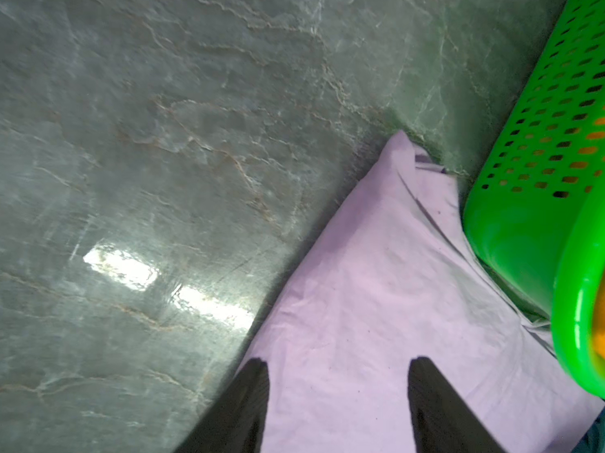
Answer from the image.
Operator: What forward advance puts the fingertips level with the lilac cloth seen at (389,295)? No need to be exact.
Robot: 7 cm
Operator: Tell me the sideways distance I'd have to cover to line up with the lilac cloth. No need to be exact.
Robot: 4 cm right
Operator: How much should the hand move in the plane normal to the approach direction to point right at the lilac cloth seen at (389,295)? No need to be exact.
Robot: 4 cm right; 3 cm down
